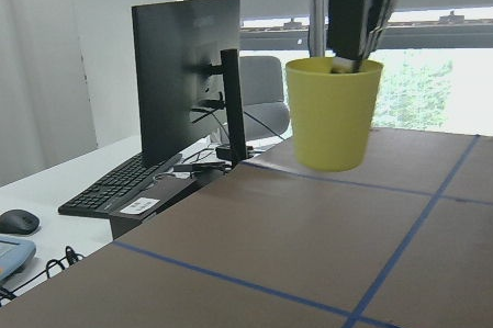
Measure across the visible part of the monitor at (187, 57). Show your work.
Physical span ≈ 31.5 cm
Edges: (185, 1), (191, 144)
Span in the image = √((191 − 185)² + (144 − 1)²) = 143 px
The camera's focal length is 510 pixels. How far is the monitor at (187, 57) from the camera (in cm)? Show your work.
Depth = focal length × physical span / span in the image = 510 × 31.5 / 143 = 112.3 cm
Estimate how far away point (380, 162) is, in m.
1.041
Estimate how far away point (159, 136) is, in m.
1.066
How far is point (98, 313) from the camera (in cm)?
64.2
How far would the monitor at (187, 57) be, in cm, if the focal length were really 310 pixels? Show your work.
Depth = focal length × physical span / span in the image = 310 × 31.5 / 143 = 68.3 cm
